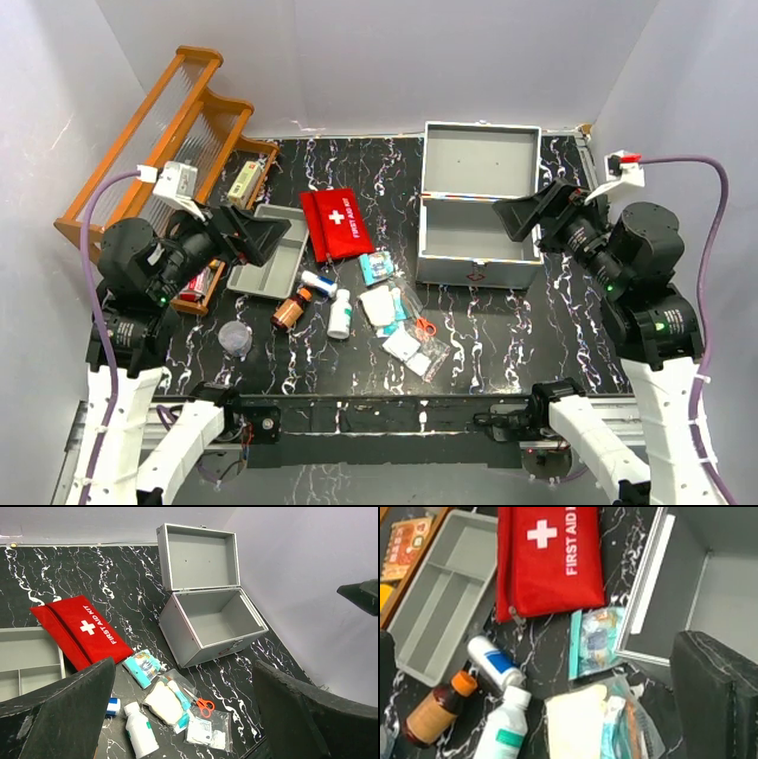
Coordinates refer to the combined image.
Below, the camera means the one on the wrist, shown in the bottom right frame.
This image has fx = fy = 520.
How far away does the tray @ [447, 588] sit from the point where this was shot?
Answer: 0.717 m
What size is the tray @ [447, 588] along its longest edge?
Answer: 0.236 m
